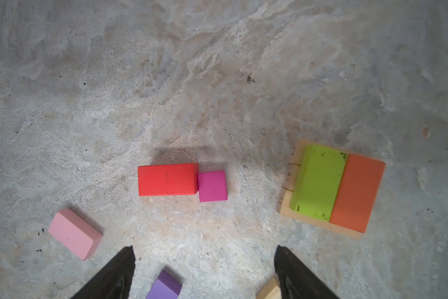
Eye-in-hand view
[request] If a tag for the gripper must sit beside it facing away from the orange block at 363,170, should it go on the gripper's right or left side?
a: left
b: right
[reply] a: left
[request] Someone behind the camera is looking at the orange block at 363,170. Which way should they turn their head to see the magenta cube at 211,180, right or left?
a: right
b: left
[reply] b: left
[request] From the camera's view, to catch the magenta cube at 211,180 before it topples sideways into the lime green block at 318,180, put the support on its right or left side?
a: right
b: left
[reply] a: right
